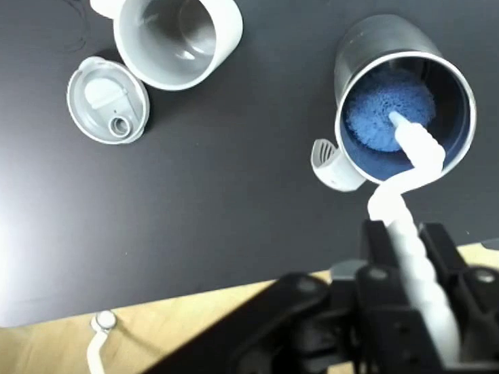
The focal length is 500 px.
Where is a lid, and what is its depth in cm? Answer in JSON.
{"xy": [108, 100], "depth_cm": 53.5}
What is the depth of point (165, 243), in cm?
62.1
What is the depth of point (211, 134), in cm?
55.8
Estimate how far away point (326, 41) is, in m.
0.510
